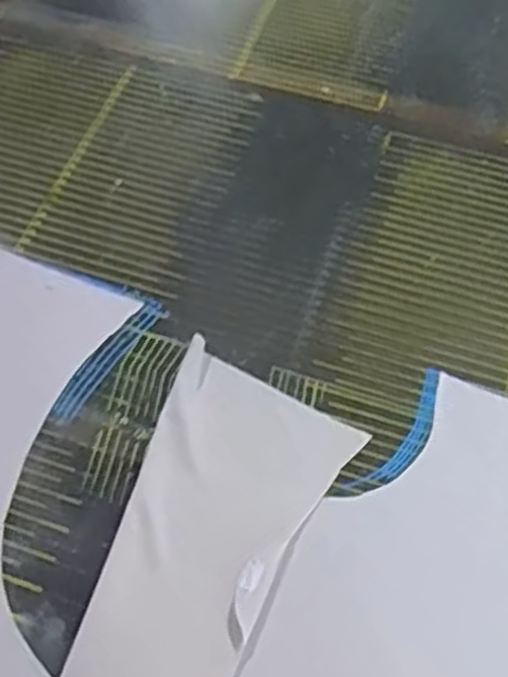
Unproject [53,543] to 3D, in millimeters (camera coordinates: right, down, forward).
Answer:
(-129, 132, 491)

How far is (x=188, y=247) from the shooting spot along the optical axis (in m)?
0.639

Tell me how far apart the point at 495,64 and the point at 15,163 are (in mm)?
471

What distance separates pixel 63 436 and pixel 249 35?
47.0cm

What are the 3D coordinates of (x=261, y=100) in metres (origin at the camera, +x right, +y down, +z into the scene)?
(0.007, -0.225, 0.744)

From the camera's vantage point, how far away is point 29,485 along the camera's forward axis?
0.514m

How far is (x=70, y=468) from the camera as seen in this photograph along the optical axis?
521 mm

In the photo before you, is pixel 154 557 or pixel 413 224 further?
pixel 413 224

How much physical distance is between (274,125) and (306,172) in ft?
0.209

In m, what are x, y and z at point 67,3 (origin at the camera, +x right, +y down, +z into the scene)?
(-0.196, -0.350, 0.816)

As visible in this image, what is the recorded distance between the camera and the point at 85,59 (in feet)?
2.491

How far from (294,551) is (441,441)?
0.133 metres

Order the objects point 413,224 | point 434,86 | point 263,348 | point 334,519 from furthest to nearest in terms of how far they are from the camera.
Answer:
point 434,86 → point 413,224 → point 263,348 → point 334,519

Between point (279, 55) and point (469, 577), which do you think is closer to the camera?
point (469, 577)

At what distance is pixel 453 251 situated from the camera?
0.646 meters

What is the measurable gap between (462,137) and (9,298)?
1.404 feet

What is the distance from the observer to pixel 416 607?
1.628 feet

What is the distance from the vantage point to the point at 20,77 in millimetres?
739

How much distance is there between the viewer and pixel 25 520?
50.1cm

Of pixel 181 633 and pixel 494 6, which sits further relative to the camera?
pixel 494 6

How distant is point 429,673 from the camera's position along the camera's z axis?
477mm

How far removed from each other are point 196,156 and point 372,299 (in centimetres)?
21.4

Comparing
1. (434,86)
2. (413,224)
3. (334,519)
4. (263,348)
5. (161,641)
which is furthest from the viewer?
(434,86)
